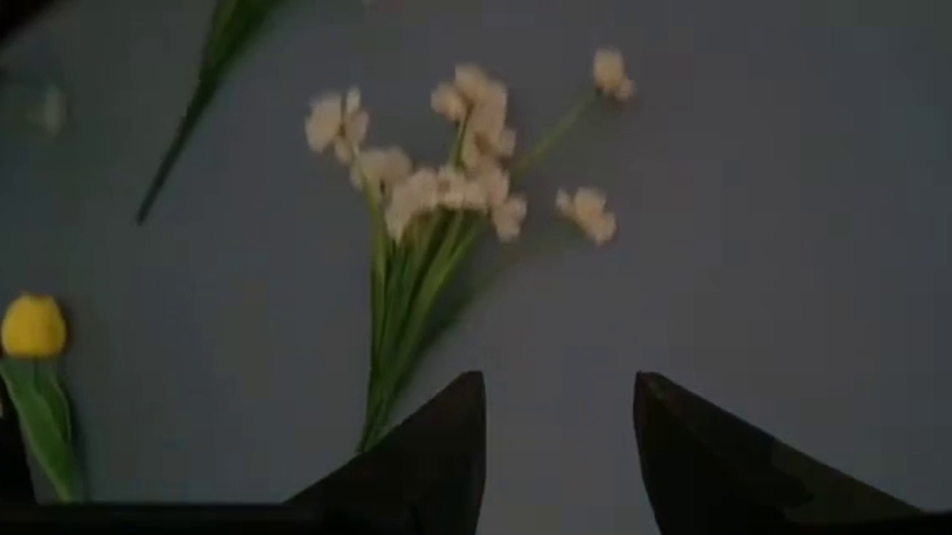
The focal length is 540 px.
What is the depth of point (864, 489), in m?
0.063
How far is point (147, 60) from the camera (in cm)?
39.5
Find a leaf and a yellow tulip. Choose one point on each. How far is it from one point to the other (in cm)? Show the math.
Leaf: pixel (34, 387), depth ≈ 39.3 cm
Yellow tulip: pixel (34, 323), depth ≈ 38.7 cm
Gap across the image ≈ 4.8 cm
Depth gap = 39.3 − 38.7 = 0.6 cm
Distance = √(gap across the image² + depth gap²) = √(4.8² + 0.6²) = 4.8 cm
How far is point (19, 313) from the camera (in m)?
0.387
